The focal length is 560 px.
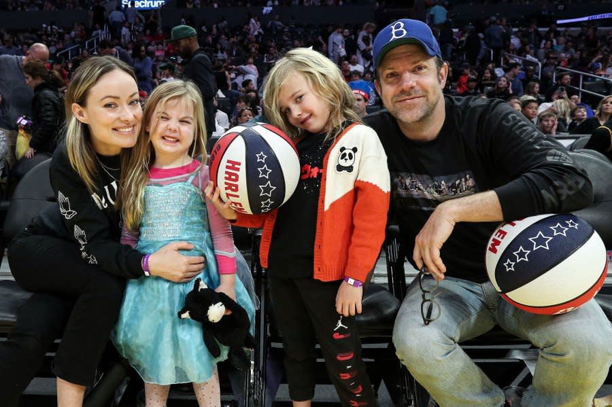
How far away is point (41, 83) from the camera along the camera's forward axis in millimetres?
4656

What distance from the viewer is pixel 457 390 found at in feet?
6.06

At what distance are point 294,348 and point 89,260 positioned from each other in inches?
32.4

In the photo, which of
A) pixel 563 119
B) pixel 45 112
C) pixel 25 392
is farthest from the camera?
pixel 563 119

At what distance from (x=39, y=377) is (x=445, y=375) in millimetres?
1948

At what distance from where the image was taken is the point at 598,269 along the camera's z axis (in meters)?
1.76

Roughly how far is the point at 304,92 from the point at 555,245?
0.98 meters

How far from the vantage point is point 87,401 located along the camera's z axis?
2.03 metres

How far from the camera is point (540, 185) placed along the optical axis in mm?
1799

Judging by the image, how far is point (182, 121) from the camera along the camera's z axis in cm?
213

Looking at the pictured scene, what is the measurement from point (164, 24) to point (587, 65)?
13032 mm

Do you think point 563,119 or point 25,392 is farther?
point 563,119

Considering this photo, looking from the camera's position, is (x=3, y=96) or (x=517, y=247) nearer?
(x=517, y=247)

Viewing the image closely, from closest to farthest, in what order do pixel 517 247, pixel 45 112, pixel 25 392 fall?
pixel 517 247, pixel 25 392, pixel 45 112

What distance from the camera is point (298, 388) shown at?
2.05 meters

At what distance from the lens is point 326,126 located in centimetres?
207

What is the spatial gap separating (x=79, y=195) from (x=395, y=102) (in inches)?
48.0

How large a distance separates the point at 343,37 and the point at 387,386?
14593 mm

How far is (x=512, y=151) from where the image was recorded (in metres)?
1.96

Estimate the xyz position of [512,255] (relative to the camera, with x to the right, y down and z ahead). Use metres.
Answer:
(0.65, 0.17, 1.77)

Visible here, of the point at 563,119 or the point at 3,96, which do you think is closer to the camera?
the point at 3,96

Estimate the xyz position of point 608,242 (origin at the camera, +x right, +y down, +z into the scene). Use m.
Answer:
(1.42, 0.18, 2.61)

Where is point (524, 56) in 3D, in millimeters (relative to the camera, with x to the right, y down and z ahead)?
(5752, -3882, 14664)
